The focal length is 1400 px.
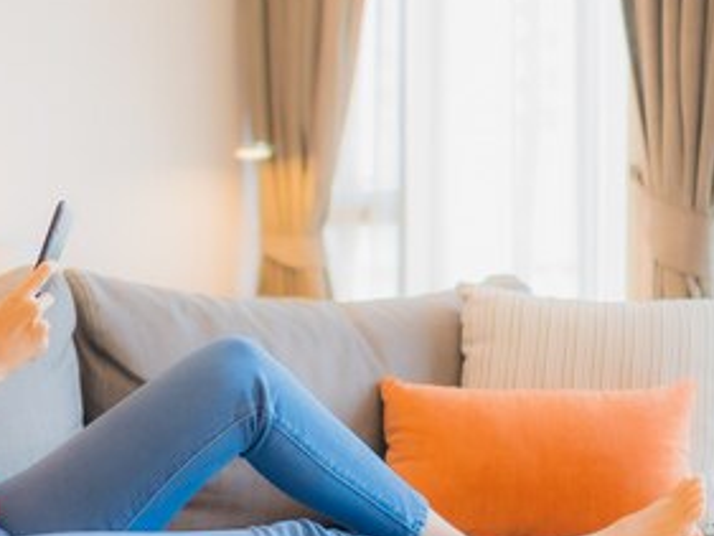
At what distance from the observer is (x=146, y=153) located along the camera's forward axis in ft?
15.2

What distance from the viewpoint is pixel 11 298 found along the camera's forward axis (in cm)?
159

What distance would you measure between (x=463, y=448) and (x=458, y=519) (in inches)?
4.5

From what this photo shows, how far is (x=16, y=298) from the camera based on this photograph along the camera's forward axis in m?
1.60

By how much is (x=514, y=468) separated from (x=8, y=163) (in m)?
2.54

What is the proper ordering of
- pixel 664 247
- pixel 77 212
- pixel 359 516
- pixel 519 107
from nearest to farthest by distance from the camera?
pixel 359 516
pixel 664 247
pixel 519 107
pixel 77 212

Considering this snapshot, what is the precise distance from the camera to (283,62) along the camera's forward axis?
4576 mm

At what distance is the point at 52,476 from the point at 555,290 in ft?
6.74

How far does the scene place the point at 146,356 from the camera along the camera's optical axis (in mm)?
2266

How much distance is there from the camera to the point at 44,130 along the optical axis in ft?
14.4

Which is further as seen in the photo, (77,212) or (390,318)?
(77,212)

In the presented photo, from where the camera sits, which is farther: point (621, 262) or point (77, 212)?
point (77, 212)

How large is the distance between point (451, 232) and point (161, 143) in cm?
120

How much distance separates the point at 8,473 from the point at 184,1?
296 centimetres

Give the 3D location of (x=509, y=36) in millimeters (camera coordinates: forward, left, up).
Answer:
(3798, -401, 613)

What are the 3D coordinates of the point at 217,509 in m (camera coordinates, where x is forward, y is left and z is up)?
(2.19, 0.22, -0.38)

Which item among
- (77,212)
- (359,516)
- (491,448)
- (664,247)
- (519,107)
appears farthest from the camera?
(77,212)

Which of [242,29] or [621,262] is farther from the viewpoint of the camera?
[242,29]

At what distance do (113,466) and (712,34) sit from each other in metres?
1.79

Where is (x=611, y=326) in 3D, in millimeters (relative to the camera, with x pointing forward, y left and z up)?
(2520, -445, -104)

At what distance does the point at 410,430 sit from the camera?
92.7 inches

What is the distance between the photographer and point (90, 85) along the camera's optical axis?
4.50 meters

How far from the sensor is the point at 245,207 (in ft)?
16.0
